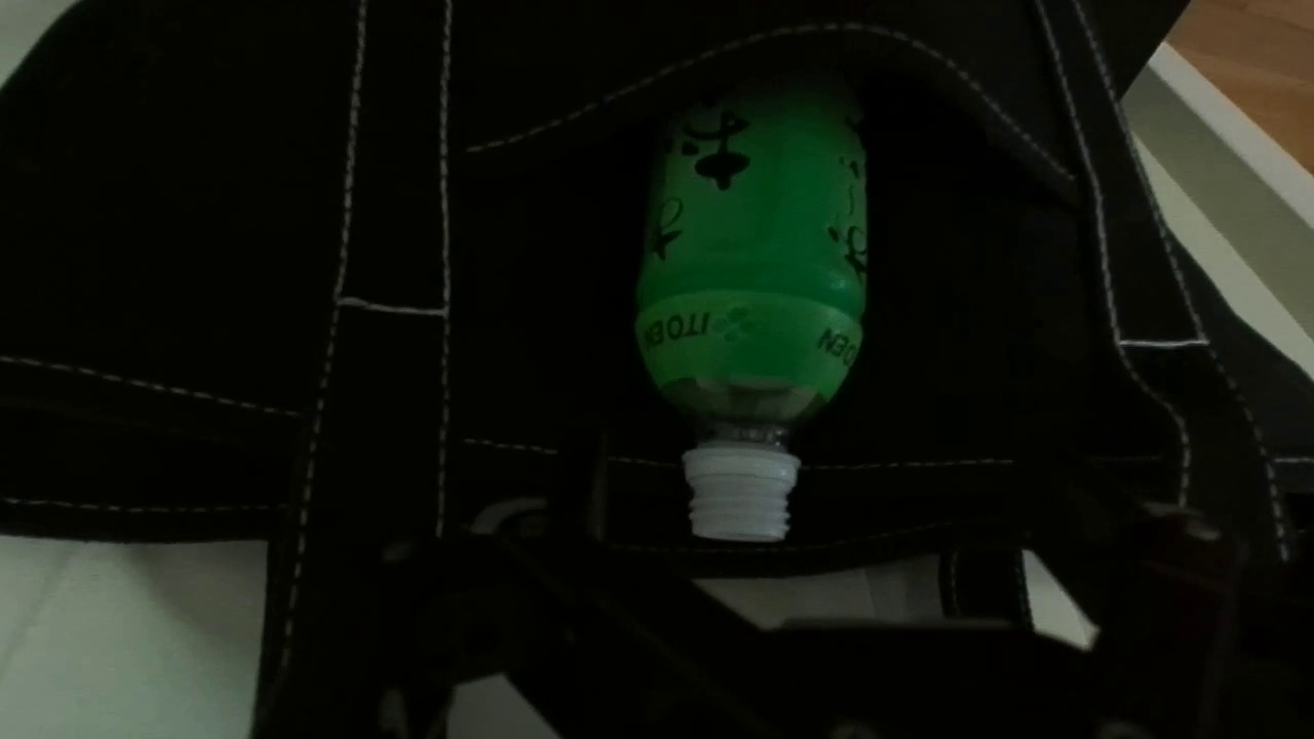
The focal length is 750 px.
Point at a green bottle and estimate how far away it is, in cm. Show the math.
Position in the image: (761, 235)
Edges: (635, 299), (866, 307)
Span in the image = √((866 - 635)² + (307 - 299)²) = 231 px
Real span ≈ 5.8 cm
Depth = focal length · real span / span in the image = 750 · 5.8 / 231 = 18.8 cm
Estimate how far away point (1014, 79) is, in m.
0.223
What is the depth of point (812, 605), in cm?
26.2
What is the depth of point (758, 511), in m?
0.190
